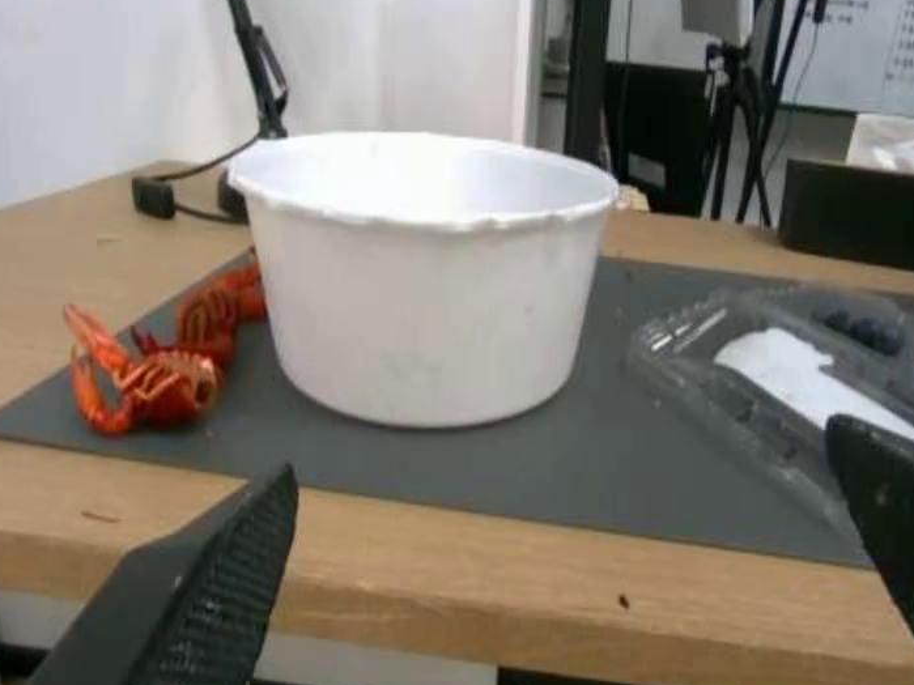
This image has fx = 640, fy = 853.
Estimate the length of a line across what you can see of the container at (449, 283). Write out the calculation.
Real size ≈ 17.2 cm
Edge pixels: (260, 263), (586, 298)
Size in pixels = √((586 - 260)² + (298 - 263)²) = 328 px
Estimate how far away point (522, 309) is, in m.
0.322
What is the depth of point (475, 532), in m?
0.276
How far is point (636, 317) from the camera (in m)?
0.505
